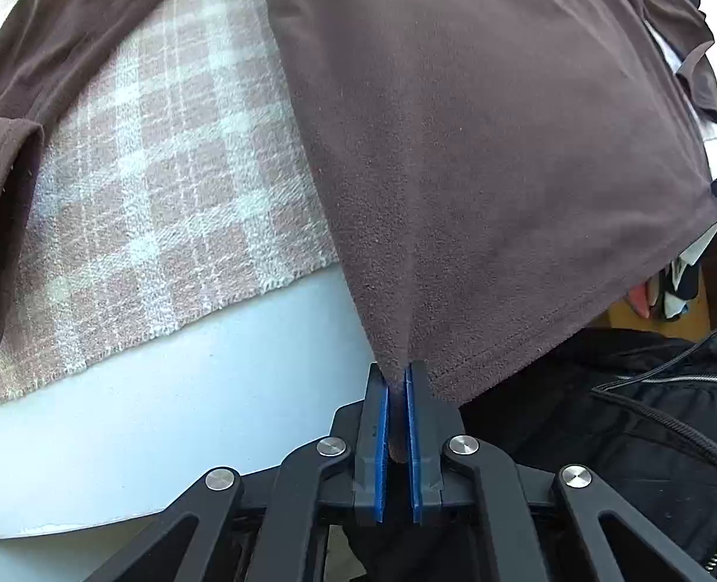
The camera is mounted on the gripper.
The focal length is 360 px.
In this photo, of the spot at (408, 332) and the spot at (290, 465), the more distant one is the spot at (408, 332).
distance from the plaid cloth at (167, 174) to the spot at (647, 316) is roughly 1185 millimeters
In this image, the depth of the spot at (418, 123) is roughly 143 millimeters.
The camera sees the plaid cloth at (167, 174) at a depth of 141 millimeters.
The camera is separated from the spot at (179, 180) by 142 millimeters.
